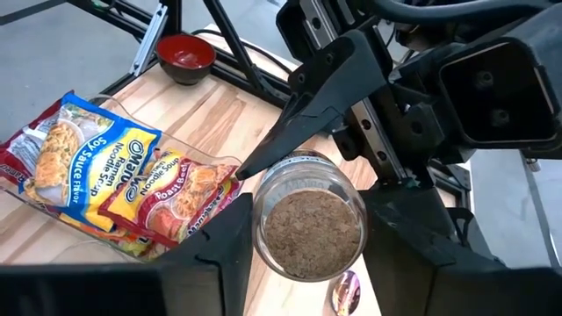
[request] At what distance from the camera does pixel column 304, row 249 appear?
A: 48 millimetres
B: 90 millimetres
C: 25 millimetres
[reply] B: 90 millimetres
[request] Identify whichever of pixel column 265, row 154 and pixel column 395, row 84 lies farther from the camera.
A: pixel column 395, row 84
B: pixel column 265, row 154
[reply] A: pixel column 395, row 84
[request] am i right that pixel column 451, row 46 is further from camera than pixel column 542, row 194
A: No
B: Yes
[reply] A: No
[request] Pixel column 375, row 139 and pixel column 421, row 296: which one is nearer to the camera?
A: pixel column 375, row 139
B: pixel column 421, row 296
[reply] B: pixel column 421, row 296
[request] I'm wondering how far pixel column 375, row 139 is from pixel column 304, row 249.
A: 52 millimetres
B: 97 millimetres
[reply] B: 97 millimetres
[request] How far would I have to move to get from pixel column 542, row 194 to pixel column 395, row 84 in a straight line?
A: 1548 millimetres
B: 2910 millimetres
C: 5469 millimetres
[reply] B: 2910 millimetres
